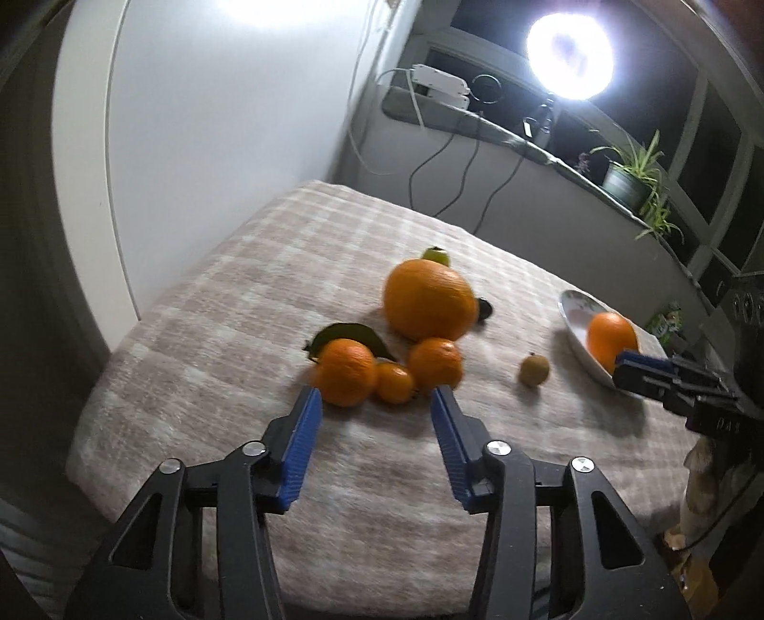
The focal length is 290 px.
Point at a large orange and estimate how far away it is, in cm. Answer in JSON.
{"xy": [428, 300], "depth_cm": 19.0}
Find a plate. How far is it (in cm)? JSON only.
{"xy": [579, 306], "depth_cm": 33.1}
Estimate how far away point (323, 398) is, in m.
0.155
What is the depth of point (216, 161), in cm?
20.3
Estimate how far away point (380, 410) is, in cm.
17.0
